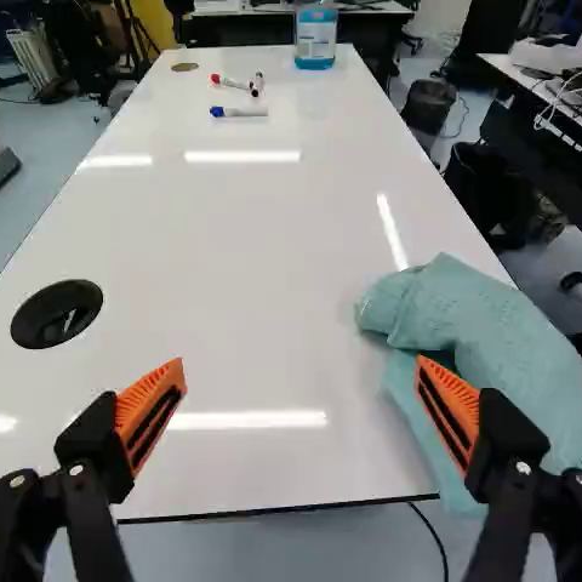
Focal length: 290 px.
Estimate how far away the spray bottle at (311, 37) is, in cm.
74.3
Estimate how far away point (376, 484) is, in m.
0.209
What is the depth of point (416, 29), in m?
3.516
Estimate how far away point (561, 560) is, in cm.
9.2
